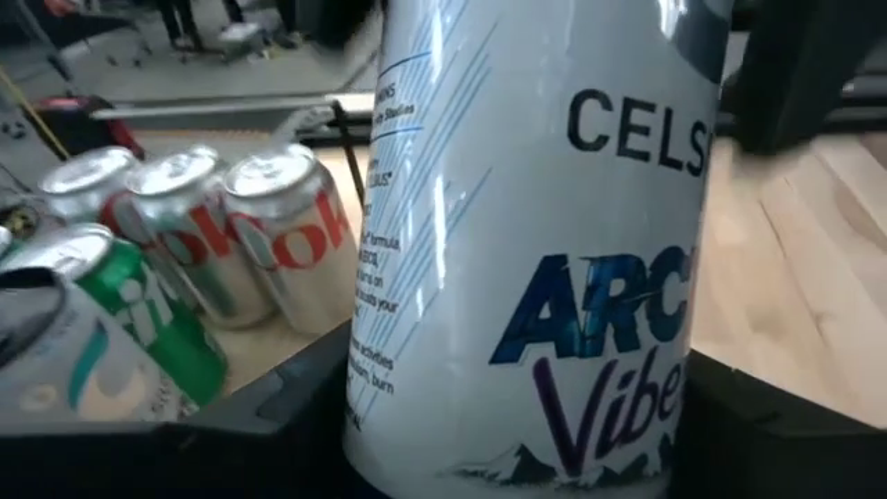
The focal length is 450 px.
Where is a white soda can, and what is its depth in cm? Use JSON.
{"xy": [556, 251], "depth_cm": 5.9}
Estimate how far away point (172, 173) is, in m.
0.272
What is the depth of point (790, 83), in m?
0.056
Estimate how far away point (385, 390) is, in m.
0.066
